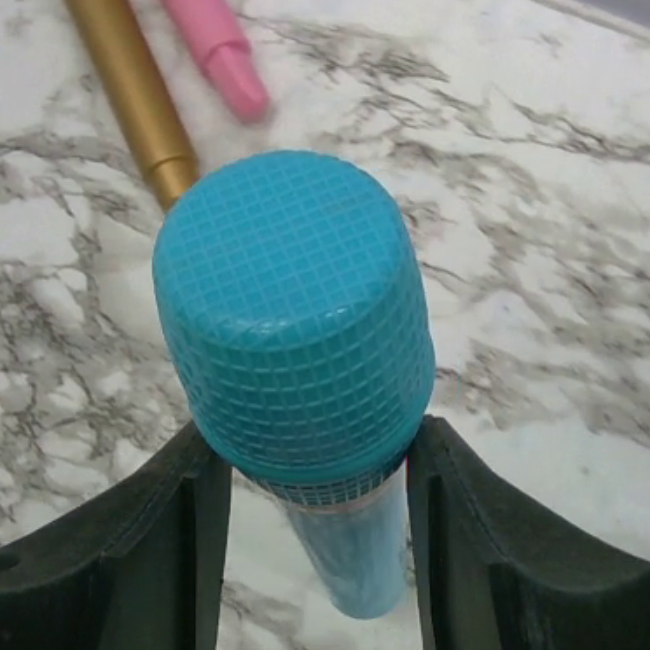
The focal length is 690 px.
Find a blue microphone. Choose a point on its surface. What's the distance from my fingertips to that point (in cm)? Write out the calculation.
Where the fingertips would meet: at (322, 433), depth ~ 14.9 cm
Blue microphone: at (285, 269), depth ~ 9.2 cm
Forward = object depth - fingertip depth = 9.2 - 14.9 = -5.7 cm
Right of the fingertips ~ -0.3 cm
Down from the fingertips ~ -2.9 cm
Total distance = sqrt(forward**2 + right**2 + down**2) = sqrt((-5.7)**2 + (-0.3)**2 + (-2.9)**2) = 6.4 cm
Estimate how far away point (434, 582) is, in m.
0.120
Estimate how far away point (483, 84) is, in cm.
38.9
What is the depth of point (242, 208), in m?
0.098
